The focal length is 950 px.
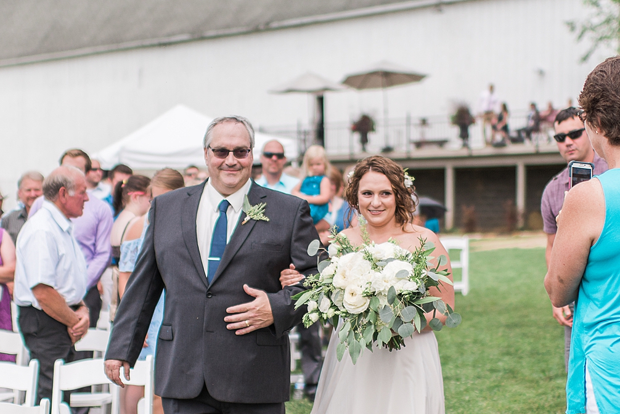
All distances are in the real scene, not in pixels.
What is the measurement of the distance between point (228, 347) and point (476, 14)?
96.3ft

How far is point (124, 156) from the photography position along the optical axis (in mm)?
13966

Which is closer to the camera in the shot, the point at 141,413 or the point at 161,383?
the point at 161,383

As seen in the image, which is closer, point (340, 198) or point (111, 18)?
point (340, 198)

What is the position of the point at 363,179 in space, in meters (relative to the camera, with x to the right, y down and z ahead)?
(0.27, -0.14, 4.86)

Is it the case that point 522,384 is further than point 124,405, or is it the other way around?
point 522,384

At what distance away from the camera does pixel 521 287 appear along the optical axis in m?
16.9

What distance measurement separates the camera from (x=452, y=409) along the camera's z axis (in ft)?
27.3

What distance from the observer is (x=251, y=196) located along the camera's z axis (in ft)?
15.2

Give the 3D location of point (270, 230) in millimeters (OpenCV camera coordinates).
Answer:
(-190, 115, 4518)

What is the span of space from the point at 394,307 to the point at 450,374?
5867 mm

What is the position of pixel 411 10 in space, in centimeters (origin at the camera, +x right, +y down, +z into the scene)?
(355, -686, 3379)

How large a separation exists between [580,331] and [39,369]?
14.5 feet

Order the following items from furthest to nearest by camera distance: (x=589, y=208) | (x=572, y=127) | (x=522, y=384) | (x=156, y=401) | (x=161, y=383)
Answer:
(x=522, y=384) > (x=156, y=401) > (x=572, y=127) > (x=161, y=383) > (x=589, y=208)

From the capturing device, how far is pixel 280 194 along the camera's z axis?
4597 mm

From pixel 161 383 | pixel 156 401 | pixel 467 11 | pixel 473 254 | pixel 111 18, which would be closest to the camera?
pixel 161 383

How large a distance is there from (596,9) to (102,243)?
76.5ft

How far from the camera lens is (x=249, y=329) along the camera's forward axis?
4.36 m

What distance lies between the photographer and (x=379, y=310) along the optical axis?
422 cm

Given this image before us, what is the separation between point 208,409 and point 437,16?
1186 inches

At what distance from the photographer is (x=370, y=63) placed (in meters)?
34.8

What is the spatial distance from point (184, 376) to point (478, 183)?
95.9 feet

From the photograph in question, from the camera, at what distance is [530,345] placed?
36.8 ft
